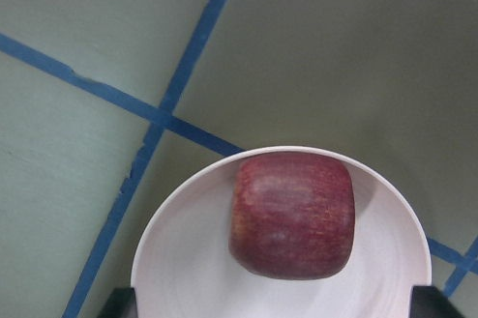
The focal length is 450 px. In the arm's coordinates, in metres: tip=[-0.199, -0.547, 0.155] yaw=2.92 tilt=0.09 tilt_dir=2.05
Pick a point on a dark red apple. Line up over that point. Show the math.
Dark red apple: pixel (292, 210)
Going straight down, the gripper lands at: (256, 226)
Gap right in the picture ≈ 0.019 m
Gap up in the picture ≈ 0.008 m
Picture right, in the arm's axes = (cos(yaw), sin(yaw)) = (cos(2.92), sin(2.92)) = (-0.976, 0.220)
Picture up, in the arm's axes = (-sin(yaw), cos(yaw)) = (-0.220, -0.976)
Move = gap right · picture right + gap up · picture up = 0.019 · (-0.976, 0.220) + 0.008 · (-0.220, -0.976) = (-0.020, -0.004) m
Goal = tip + move = (-0.199, -0.547) + (-0.020, -0.004) = (-0.219, -0.551) m
Length of the move = √((-0.020)² + (-0.004)²) = 0.02040 m
Lined up already (within 0.02 m)? 0.02040 ≥ 0.02, so no
